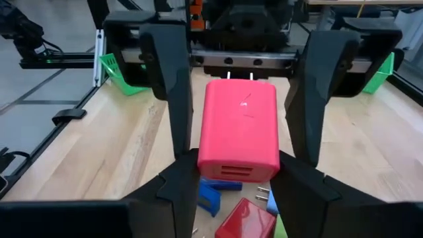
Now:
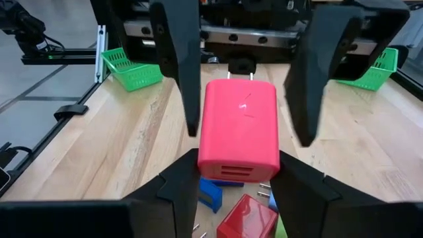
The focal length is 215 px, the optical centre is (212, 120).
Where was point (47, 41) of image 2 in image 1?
[45, 46]
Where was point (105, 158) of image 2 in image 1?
[103, 163]
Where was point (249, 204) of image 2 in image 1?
[248, 207]
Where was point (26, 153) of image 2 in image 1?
[24, 158]
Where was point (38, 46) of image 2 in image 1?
[36, 50]
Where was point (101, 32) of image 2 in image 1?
[99, 36]
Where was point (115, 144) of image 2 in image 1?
[113, 148]
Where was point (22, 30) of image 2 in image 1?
[21, 35]
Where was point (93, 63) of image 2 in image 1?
[91, 67]
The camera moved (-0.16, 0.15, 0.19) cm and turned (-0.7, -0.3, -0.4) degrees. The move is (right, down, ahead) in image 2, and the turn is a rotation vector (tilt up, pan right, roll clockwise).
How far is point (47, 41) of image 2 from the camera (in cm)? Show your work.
In image 1: (45, 46)
Lens distortion: small
Corrected for the turn = (45, 46) rotated by (0.7, 0.3, 0.4) degrees = (47, 42)
Parallax in y = 42 - 41 = 1 px, too small to triangulate
Depth by eye ≈ 62.3 cm
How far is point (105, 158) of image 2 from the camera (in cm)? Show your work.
In image 1: (103, 163)
Lens distortion: small
Corrected for the turn = (103, 163) rotated by (0.7, 0.3, 0.4) degrees = (104, 159)
Parallax in x = 104 - 105 = -1 px, too small to triangulate
Depth by eye ≈ 33.7 cm
